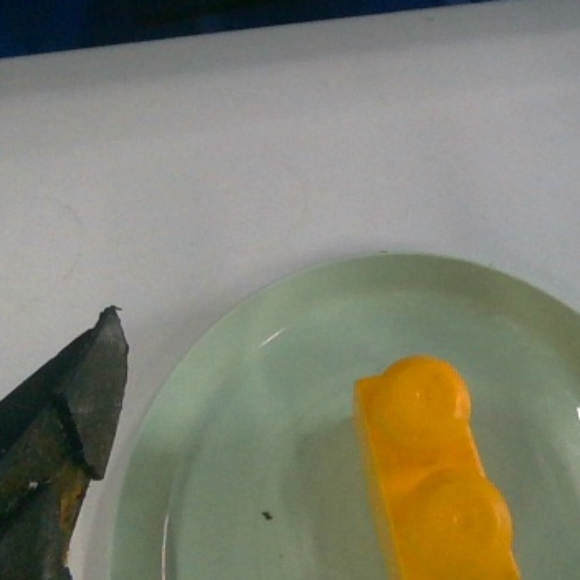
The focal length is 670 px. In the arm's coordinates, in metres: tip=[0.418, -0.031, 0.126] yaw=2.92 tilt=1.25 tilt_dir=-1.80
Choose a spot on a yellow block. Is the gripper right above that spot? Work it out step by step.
Yellow block: at (437, 494)
Where the gripper would land: (373, 523)
Offset right in the picture ≈ 0.016 m
Offset up in the picture ≈ 0.005 m
Picture right, in the arm's axes = (cos(yaw), sin(yaw)) = (cos(2.92), sin(2.92)) = (-0.976, 0.220)
Picture up, in the arm's axes = (-sin(yaw), cos(yaw)) = (-0.220, -0.976)
Move = offset right * picture right + offset up * picture up = 0.016 * (-0.976, 0.220) + 0.005 * (-0.220, -0.976) = (-0.017, -0.001) m
New position = tip + move = (0.418, -0.031) + (-0.017, -0.001) = (0.401, -0.032) m
Length of the move = sqrt((-0.017)^2 + (-0.001)^2) = 0.017 m
Lined up (within 0.02 m)? 0.017 < 0.02, so yes
